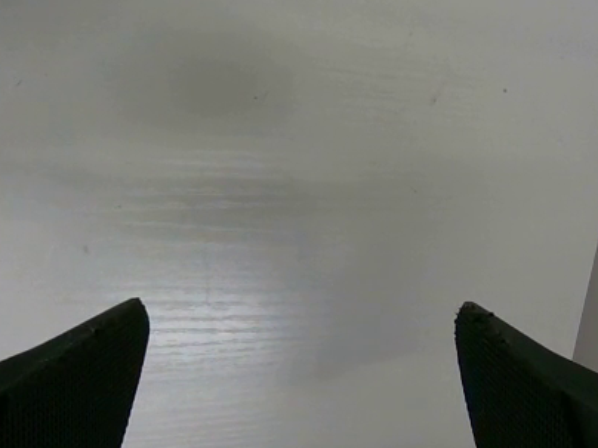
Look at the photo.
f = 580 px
Of point (407,116) and point (0,237), the camera is closer to point (0,237).
The segment joining point (339,388) and point (30,314) has a length of 0.133 meters.
From where the picture was taken, point (216,346) is about 0.232 meters away.
From where the picture was taken, point (30,314) is about 0.202 meters away.
Point (318,374) and point (407,116) sit about 0.118 meters from each other.
